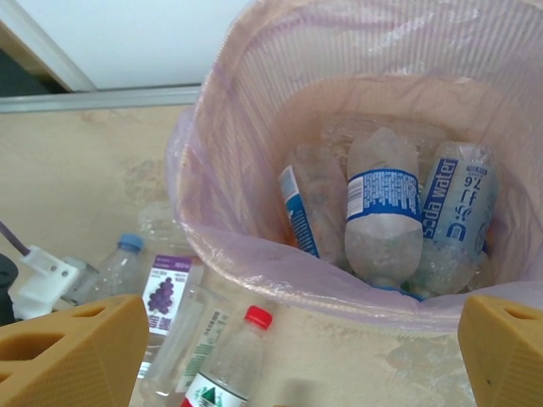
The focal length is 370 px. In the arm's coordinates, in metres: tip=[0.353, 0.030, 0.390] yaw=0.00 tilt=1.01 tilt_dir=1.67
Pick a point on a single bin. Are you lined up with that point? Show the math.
Single bin: pixel (284, 59)
Spot straight below the gripper: (355, 378)
Offset right in the picture ≈ -0.037 m
Offset up in the picture ≈ 0.235 m
Picture right, in the arm's axes = (cos(yaw), sin(yaw)) = (cos(0.00), sin(0.00)) = (1.000, 0.000)
Picture up, in the arm's axes = (-sin(yaw), cos(yaw)) = (0.000, 1.000)
Move = offset right × picture right + offset up × picture up = -0.037 × (1.000, 0.000) + 0.235 × (0.000, 1.000) = (-0.037, 0.235) m
Goal = tip + move = (0.353, 0.030) + (-0.037, 0.235) = (0.316, 0.265) m
Length of the move = √((-0.037)² + 0.235²) = 0.238 m
Lined up (within 0.02 m)? 0.238 ≥ 0.02, so no
